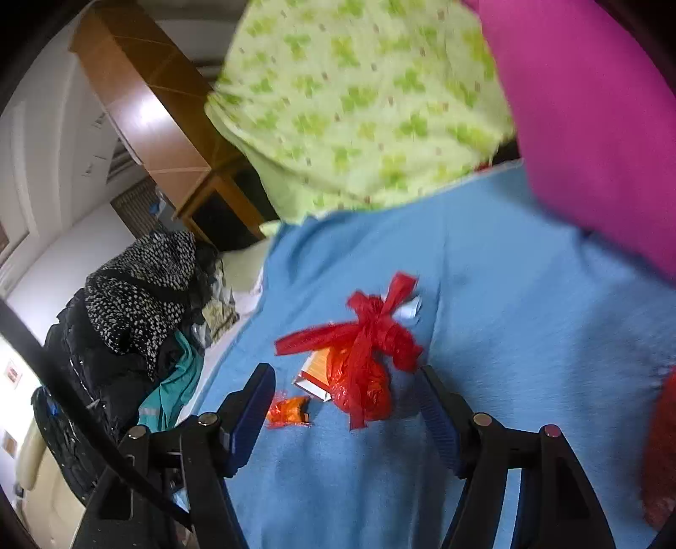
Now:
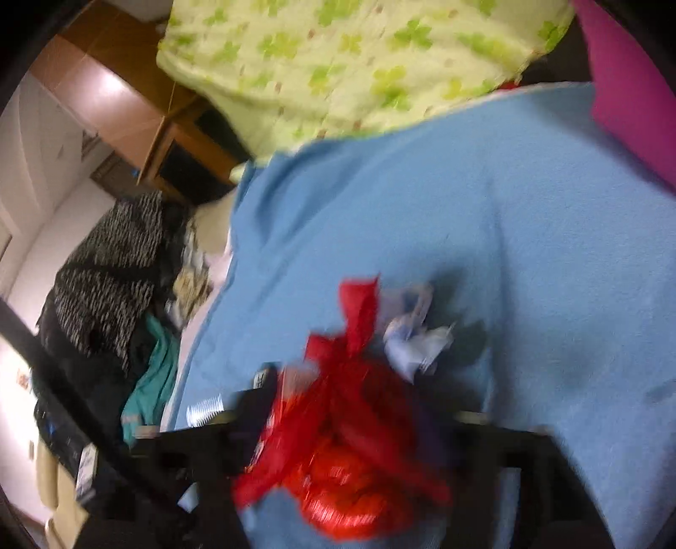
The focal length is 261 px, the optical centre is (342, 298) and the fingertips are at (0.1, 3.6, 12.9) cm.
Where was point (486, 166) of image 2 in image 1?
[448, 231]
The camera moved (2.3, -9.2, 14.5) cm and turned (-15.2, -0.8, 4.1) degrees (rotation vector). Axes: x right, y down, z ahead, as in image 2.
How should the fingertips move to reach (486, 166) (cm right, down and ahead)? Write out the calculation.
Match in image 1: (448, 231)
Lens distortion: too large to triangulate
Estimated depth: about 22.0 cm
Right of the camera: about 15.3 cm
Down from the camera: about -14.0 cm
From the fingertips = (right, down, depth) - fingertips = (15.3, -14.0, 22.0) - (0.1, 3.6, 12.9) = (15.2, -17.6, 9.1) cm
Between the fingers? no
